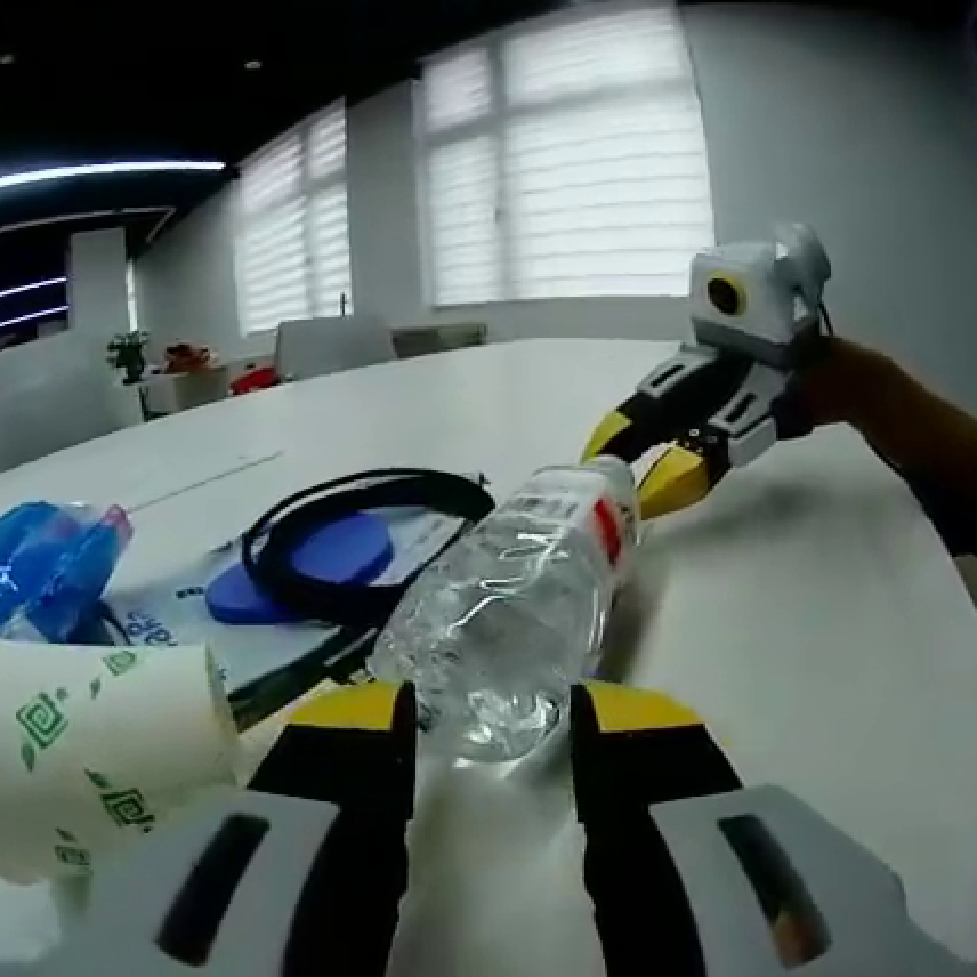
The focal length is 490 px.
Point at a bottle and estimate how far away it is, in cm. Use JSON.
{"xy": [496, 628], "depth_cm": 11.9}
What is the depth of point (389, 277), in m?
2.818
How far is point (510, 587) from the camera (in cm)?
12.5
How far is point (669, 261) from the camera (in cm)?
202.8
